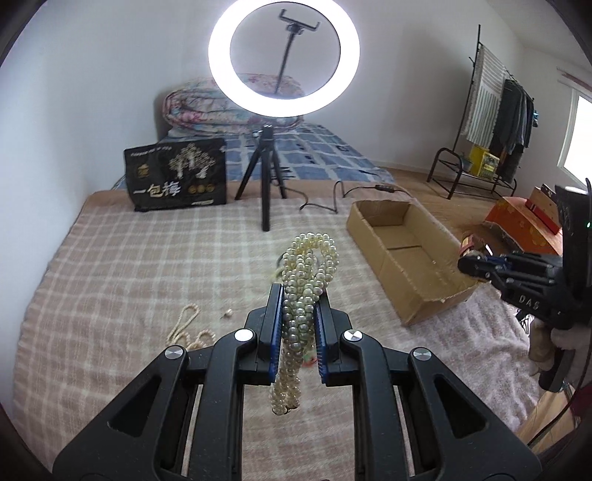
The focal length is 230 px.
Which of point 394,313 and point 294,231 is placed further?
point 294,231

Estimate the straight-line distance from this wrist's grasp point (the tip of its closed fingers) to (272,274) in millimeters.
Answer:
230

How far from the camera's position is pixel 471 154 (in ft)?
5.369

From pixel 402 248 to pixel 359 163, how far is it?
1.955 feet

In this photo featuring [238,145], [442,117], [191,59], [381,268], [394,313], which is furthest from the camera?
[442,117]

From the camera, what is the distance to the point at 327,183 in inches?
25.70

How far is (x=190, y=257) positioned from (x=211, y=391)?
1.141 ft

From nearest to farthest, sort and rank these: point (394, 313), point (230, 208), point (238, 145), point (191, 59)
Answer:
1. point (394, 313)
2. point (230, 208)
3. point (238, 145)
4. point (191, 59)

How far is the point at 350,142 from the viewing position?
1.760 meters

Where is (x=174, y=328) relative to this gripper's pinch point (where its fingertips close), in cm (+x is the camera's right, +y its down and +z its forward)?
(-16.0, 9.0, 12.1)

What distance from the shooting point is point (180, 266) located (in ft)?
1.104

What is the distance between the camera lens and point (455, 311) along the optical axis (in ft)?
1.049

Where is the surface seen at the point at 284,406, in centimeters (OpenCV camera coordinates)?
(-0.6, 9.0, 9.3)

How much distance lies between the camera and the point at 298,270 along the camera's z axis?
12.9 cm

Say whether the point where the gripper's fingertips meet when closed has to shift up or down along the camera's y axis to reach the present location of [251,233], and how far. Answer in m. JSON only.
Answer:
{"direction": "up", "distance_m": 0.034}

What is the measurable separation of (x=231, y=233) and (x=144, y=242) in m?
0.175

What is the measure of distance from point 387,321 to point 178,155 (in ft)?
1.631

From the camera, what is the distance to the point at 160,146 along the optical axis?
0.394m

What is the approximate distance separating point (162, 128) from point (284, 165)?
2.641ft

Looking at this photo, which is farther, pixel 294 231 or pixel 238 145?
pixel 238 145

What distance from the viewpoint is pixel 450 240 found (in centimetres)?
38.5

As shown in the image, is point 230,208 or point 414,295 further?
point 230,208

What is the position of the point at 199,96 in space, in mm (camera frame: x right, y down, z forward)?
(-463, -657, 881)

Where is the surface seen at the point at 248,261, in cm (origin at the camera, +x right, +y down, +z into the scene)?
(-7.9, 4.7, 37.2)

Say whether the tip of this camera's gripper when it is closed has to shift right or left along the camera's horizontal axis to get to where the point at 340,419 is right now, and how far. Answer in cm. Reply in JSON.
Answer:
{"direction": "right", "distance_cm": 4.9}

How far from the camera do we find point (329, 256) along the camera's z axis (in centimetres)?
13.7

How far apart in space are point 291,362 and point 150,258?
1.129 feet
